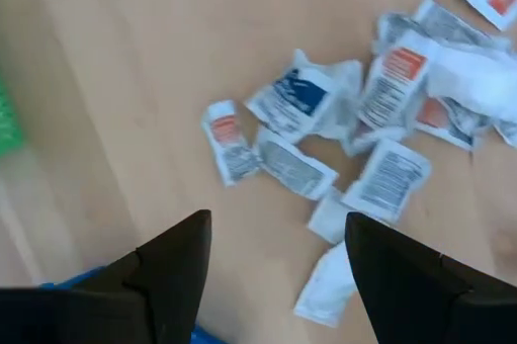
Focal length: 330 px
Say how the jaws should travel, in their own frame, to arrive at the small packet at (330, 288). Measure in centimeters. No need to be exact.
Move the gripper 5 centimetres right, 11 centimetres down and 10 centimetres forward.
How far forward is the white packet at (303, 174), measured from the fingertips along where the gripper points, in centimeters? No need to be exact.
11 centimetres ahead.
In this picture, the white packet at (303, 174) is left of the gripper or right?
Right!
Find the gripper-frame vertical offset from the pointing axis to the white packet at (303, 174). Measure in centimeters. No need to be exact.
In gripper coordinates, the vertical correction needed to align with the white packet at (303, 174) is 2 centimetres down.
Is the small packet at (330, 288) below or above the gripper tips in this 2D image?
In the 2D image, the small packet at (330, 288) is below the gripper tips.
